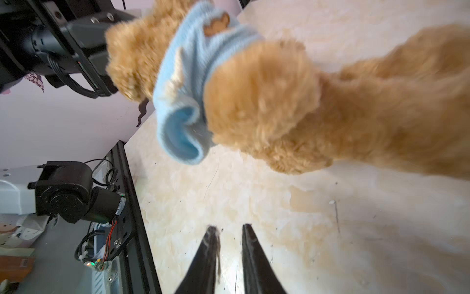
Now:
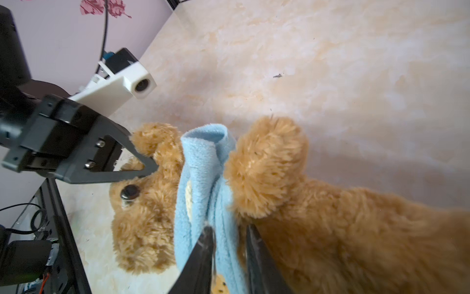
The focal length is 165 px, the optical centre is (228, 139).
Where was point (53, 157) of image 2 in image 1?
moved
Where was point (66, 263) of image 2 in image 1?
[130, 217]
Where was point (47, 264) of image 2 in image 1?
[116, 213]
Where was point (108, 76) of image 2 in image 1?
moved
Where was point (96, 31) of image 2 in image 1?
hidden
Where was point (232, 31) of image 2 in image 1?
[312, 29]
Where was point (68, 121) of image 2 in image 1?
moved
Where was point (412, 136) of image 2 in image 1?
out of view
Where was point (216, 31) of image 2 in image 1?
[292, 28]
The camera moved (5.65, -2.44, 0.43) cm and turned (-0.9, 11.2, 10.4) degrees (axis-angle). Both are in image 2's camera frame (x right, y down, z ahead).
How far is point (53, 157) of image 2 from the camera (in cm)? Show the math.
Match in image 1: it moved, so can't triangulate
Depth by eye ≈ 15.0 cm
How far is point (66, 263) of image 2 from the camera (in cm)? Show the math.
Match in image 1: (130, 217)
Lens distortion: small, but non-square pixels can throw off triangulation
Depth by eye ≈ 29.0 cm
